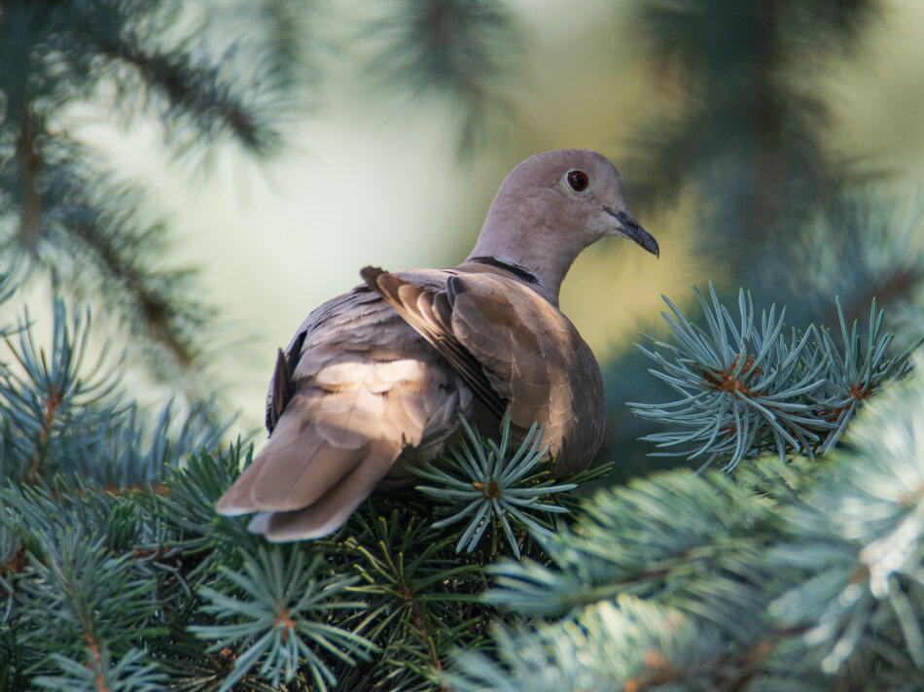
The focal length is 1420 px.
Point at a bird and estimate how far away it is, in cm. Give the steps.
Location: (440, 355)
Edge pixels: (220, 512), (625, 205)
Size in the image = sqrt((625 - 220)^2 + (512 - 205)^2) = 508 px
Physical size: about 21.0 cm
Depth = focal length * physical size / size in the image = 1420 * 21.0 / 508 = 58.7 cm
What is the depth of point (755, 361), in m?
0.514
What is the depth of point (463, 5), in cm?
83.2
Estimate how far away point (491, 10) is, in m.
0.842
